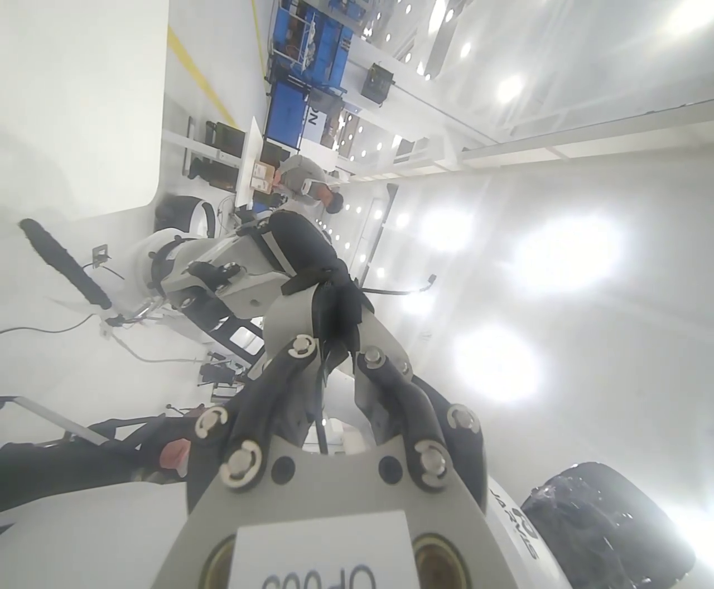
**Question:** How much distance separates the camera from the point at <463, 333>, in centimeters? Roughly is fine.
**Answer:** 470 centimeters

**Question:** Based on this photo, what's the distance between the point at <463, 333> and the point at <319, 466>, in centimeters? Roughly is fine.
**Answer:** 522 centimeters

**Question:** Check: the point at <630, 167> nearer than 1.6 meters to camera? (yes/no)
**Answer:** no

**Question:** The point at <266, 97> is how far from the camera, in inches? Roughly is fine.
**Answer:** 191 inches

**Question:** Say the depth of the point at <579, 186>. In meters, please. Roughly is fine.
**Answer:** 3.67 meters

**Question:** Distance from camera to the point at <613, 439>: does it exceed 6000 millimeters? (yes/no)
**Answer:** no

